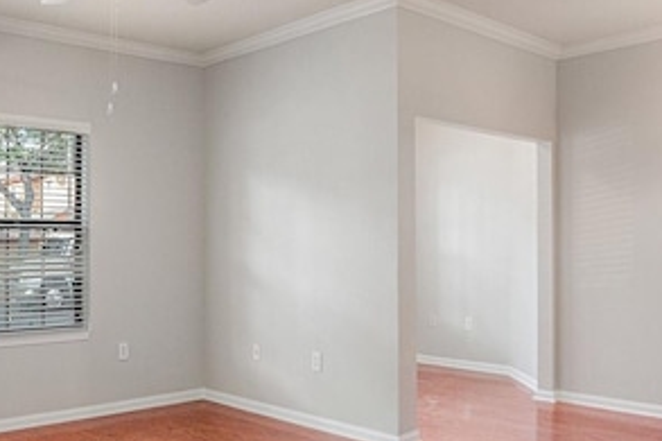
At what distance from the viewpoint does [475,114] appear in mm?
5242

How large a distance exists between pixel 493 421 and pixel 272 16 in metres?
3.18

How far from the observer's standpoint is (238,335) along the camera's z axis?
5503 mm

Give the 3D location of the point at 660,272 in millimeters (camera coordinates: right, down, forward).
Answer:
(2239, 375, 5660)

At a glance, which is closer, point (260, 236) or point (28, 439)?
point (28, 439)

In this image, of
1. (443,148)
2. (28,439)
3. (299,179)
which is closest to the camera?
(28,439)

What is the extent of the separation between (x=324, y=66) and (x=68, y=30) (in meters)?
1.76

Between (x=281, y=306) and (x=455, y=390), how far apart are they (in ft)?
6.75

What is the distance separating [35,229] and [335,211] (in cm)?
203

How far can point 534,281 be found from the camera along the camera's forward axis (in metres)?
6.70

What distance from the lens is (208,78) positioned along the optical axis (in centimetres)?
581

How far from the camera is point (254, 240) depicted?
5423mm

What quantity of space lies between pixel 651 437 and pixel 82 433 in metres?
3.65

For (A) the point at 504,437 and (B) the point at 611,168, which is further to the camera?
(B) the point at 611,168

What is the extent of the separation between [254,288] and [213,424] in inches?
40.7

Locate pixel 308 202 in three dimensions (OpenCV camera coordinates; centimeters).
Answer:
(-17, -12, 506)

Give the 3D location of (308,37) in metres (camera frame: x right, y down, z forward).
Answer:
(-0.18, -1.24, 5.08)

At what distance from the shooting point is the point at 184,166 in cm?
564

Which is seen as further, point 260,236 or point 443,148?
point 443,148

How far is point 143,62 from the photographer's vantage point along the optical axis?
5401 mm

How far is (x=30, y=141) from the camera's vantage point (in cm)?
474

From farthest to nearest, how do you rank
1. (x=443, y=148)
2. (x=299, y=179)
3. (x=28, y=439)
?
1. (x=443, y=148)
2. (x=299, y=179)
3. (x=28, y=439)

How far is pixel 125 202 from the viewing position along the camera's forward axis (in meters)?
5.22
